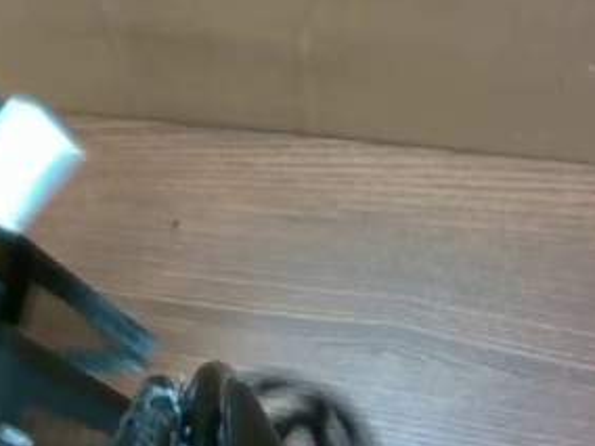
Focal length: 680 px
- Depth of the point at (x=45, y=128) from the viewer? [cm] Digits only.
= 20.5
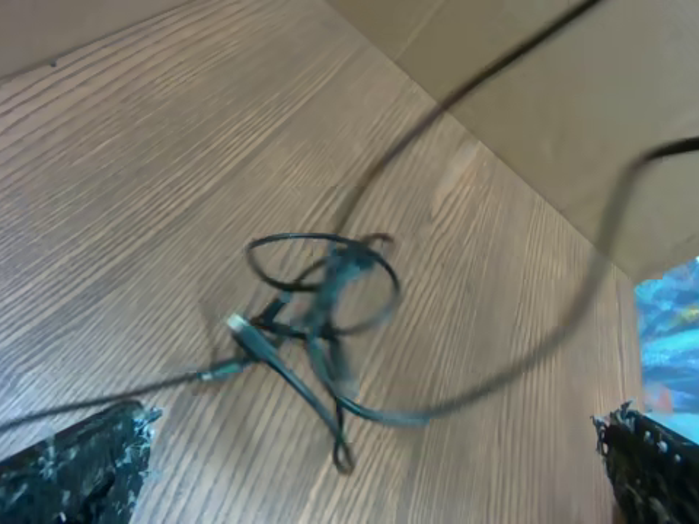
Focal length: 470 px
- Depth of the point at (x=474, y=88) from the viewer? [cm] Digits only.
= 72.8
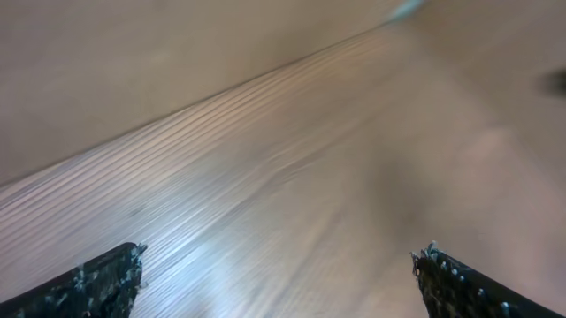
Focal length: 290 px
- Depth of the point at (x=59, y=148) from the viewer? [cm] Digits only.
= 30.9
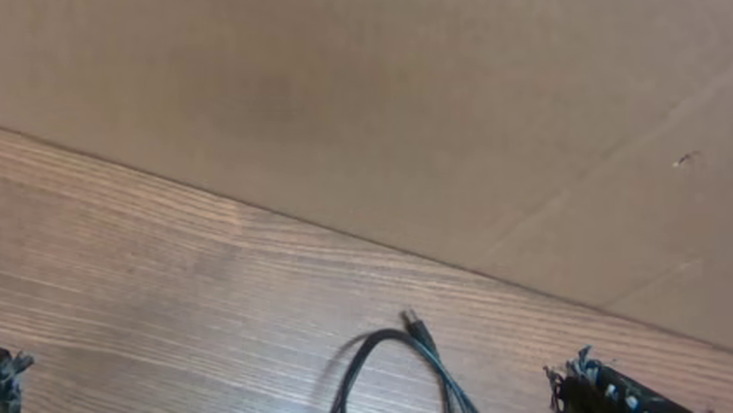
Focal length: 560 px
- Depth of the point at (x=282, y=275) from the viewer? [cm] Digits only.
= 51.7
